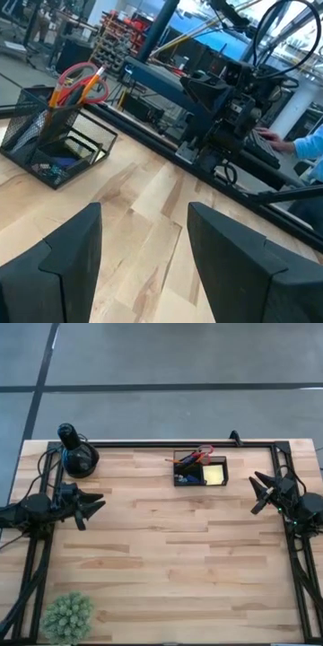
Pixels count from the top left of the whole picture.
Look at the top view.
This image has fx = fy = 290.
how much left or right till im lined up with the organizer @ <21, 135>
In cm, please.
14.4 cm to the left or so.
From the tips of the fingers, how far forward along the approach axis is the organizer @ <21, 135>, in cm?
Roughly 28.6 cm ahead of the tips.
